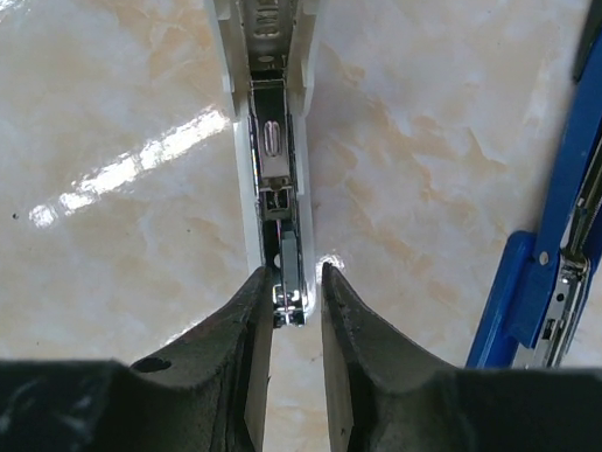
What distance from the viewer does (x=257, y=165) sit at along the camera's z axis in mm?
167

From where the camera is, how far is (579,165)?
0.188 metres

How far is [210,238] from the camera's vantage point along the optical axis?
206 millimetres

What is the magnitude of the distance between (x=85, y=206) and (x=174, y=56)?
0.074 m

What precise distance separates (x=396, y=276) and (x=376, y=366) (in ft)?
0.486

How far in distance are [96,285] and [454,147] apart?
173 mm

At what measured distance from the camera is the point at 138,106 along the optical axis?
0.189m

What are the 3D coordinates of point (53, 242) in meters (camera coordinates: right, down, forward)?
(-0.108, 0.007, 0.199)

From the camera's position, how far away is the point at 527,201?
216mm

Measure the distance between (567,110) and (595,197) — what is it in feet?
0.144

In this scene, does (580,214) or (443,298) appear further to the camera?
(443,298)

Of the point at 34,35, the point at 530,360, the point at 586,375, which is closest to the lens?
the point at 586,375

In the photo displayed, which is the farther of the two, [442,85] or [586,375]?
[442,85]

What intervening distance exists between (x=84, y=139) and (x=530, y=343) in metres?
0.212

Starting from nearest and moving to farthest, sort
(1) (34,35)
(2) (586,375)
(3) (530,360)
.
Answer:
(2) (586,375)
(1) (34,35)
(3) (530,360)

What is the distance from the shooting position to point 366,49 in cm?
19.2

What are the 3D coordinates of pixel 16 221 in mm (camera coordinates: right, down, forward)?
(-121, -2, 196)

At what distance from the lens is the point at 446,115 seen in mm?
202

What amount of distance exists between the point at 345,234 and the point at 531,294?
0.089 meters

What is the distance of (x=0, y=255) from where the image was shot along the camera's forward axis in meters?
0.198

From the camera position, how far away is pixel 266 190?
17.2 cm

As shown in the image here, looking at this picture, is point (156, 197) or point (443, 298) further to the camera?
point (443, 298)

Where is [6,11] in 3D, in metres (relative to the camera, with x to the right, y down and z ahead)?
(-0.114, -0.083, 0.175)
